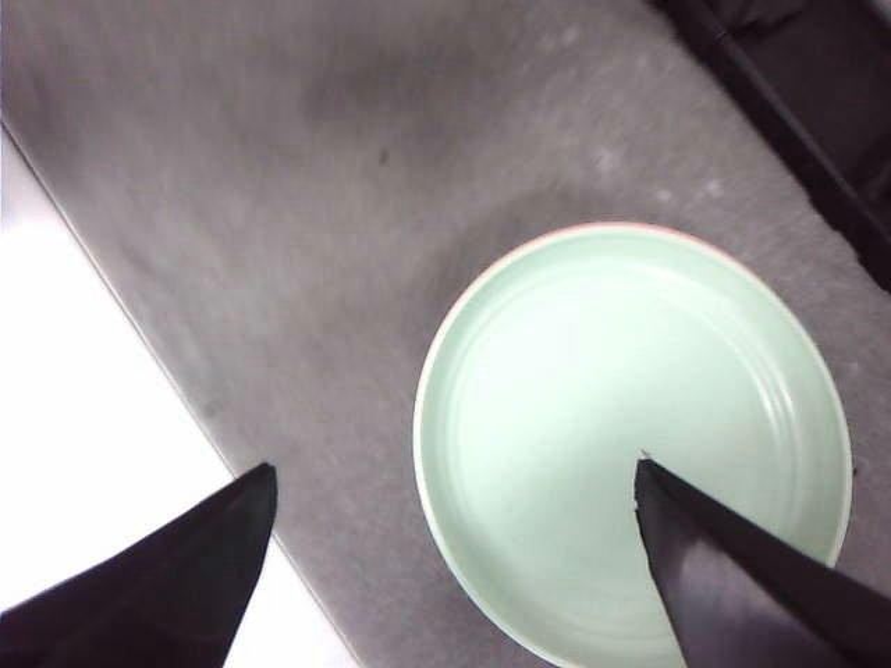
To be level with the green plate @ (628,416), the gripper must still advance 6.8 in.
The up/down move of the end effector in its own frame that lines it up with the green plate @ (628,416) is 3.2 in down.
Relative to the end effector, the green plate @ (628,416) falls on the right.
